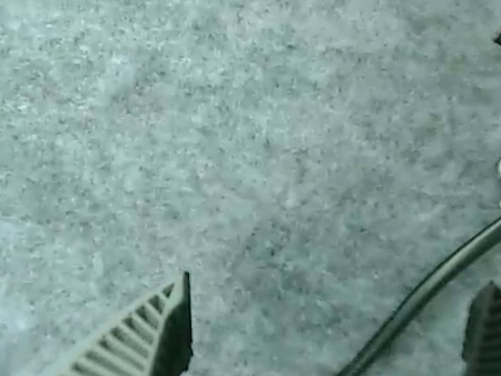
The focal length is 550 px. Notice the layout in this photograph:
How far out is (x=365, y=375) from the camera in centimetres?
18.7

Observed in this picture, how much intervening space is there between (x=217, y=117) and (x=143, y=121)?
0.97 inches

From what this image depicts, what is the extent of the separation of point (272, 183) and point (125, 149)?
0.166 ft

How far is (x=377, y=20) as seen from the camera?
0.182 m

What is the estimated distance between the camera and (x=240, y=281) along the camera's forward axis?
186mm

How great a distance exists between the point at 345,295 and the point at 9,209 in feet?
0.385

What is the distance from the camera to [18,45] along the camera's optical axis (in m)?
0.181

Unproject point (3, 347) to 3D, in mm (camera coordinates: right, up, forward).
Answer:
(-85, -55, 187)

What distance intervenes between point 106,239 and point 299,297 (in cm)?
6.8

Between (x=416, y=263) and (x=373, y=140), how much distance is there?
44mm

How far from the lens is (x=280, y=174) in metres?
0.184

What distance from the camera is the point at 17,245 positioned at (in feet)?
0.603

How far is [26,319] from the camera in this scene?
0.186 m

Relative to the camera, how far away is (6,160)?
0.598 ft

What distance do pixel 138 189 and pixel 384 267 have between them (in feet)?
0.286

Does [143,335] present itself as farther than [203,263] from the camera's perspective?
No

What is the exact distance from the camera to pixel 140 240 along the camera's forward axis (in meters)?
0.184

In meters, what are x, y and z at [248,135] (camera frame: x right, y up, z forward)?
(-0.001, 0.018, 0.183)

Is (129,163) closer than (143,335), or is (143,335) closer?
(143,335)

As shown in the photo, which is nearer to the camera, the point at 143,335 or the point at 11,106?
the point at 143,335

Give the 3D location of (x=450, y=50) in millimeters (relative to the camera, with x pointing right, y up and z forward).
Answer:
(66, 46, 183)
